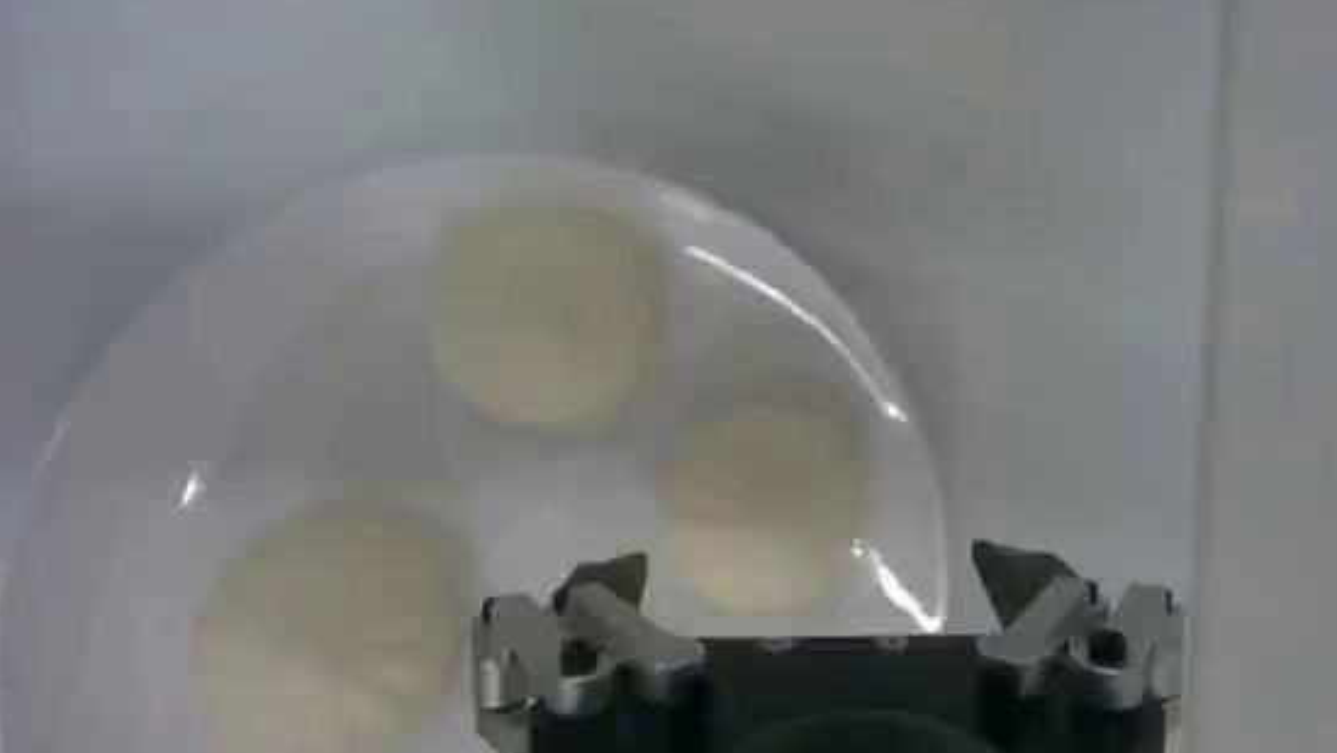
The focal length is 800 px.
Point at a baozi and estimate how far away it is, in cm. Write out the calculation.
Location: (544, 313)
Endpoints: (431, 298), (657, 330)
Span in pixels = √((657 - 431)² + (330 - 298)²) = 228 px
True span ≈ 8.4 cm
Depth = focal length · true span / span in pixels = 800 · 8.4 / 228 = 29.5 cm
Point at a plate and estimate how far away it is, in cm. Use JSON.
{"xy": [137, 488], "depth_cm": 25.9}
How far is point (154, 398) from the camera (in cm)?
26.0
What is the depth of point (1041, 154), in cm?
37.8
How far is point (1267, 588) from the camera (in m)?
0.356
